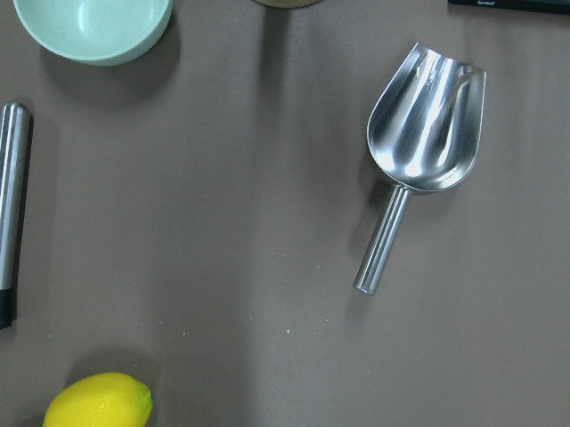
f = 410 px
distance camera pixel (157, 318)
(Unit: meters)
~0.386 m
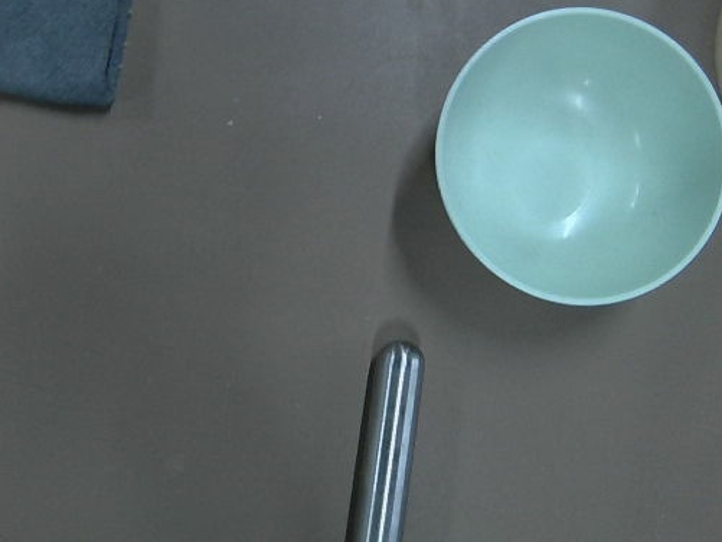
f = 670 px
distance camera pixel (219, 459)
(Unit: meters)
~0.343 m
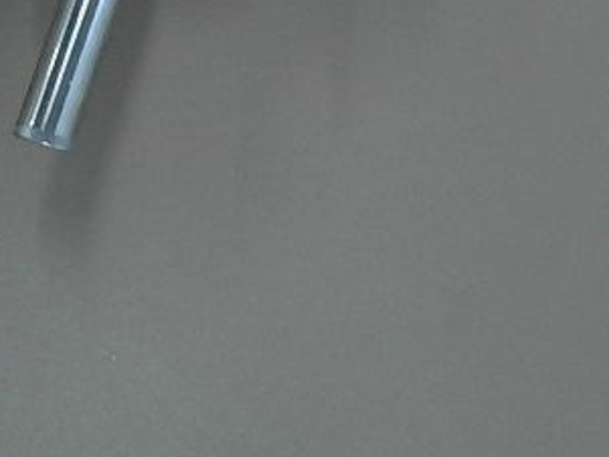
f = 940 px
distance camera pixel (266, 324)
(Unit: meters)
~0.348 m
